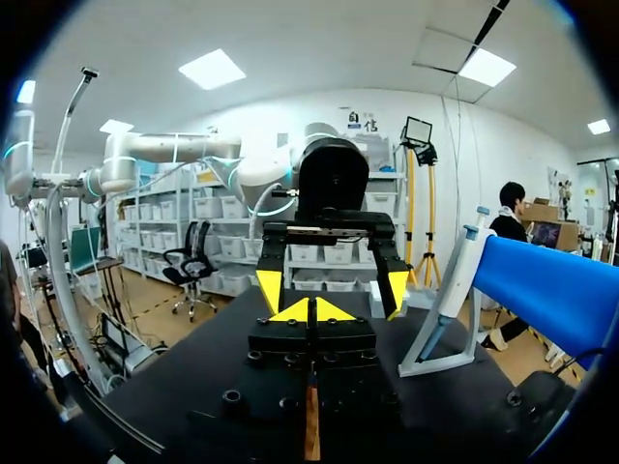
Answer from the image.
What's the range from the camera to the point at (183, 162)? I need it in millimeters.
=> 571 millimeters
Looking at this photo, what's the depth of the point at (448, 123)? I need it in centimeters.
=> 200.4 centimeters
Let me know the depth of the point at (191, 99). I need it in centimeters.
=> 208.5 centimeters
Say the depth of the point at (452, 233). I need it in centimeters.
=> 208.5 centimeters
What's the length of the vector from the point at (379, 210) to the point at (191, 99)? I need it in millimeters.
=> 2867 millimeters
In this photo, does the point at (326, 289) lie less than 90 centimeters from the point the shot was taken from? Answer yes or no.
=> no
